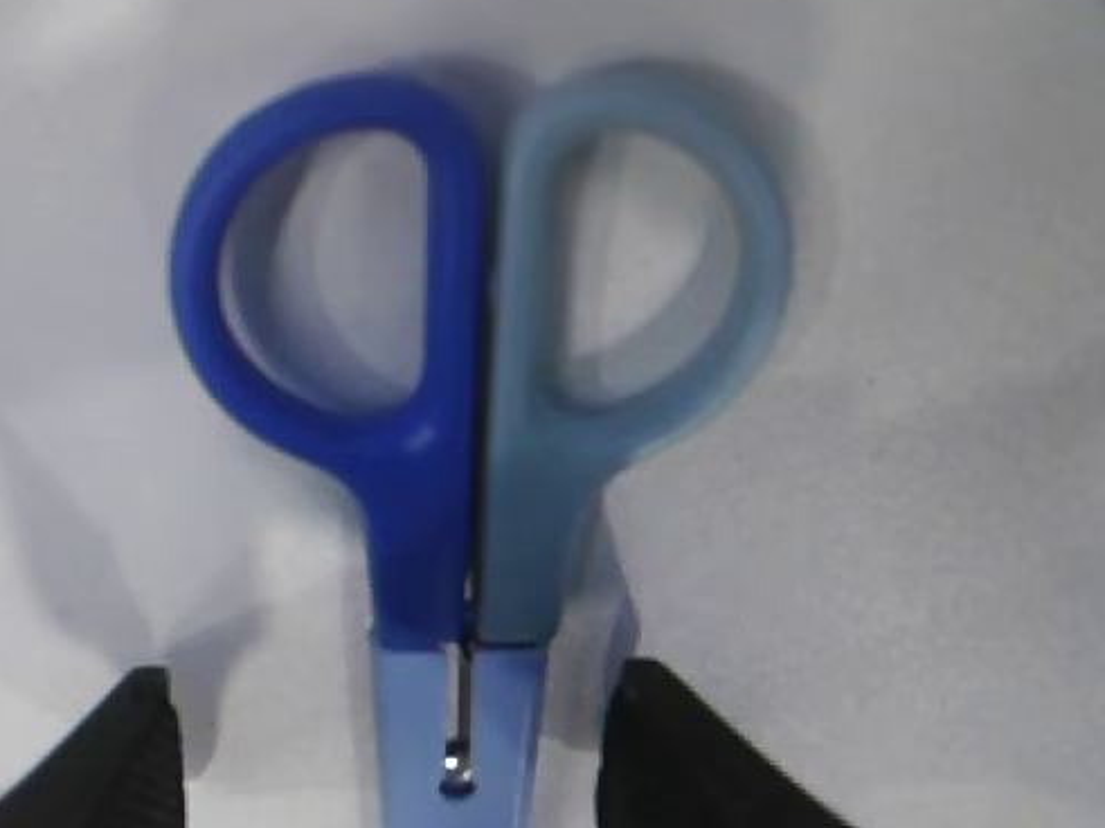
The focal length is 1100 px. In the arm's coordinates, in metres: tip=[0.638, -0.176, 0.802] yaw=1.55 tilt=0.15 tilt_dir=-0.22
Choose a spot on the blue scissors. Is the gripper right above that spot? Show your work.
Blue scissors: pixel (473, 478)
Where the gripper would land: (385, 695)
Gap right in the picture ≈ 0.008 m
Gap up in the picture ≈ 0.028 m
Picture right, in the arm's axes = (cos(yaw), sin(yaw)) = (cos(1.55), sin(1.55)) = (0.021, 1.000)
Picture up, in the arm's axes = (-sin(yaw), cos(yaw)) = (-1.000, 0.021)
Move = gap right × picture right + gap up × picture up = 0.008 × (0.021, 1.000) + 0.028 × (-1.000, 0.021) = (-0.028, 0.009) m
Goal = tip + move = (0.638, -0.176) + (-0.028, 0.009) = (0.610, -0.167) m
Distance to move = √((-0.028)² + 0.009²) = 0.029 m
Lined up (within 0.02 m)? 0.029 ≥ 0.02, so no
